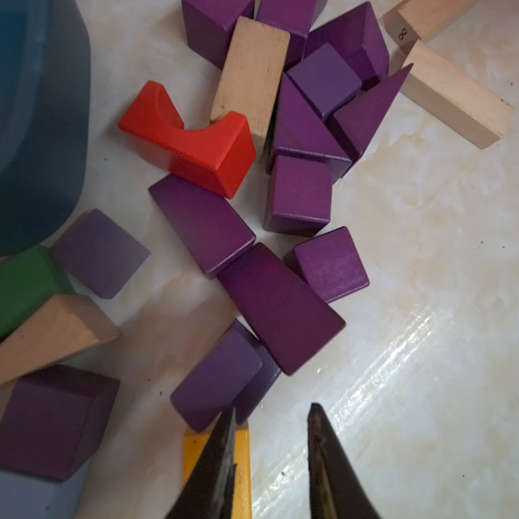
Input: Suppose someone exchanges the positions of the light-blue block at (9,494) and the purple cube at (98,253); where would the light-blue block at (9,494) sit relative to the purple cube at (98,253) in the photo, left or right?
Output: right
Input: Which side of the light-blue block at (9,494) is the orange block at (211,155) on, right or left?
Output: right
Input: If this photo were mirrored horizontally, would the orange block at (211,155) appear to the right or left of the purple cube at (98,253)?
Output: left
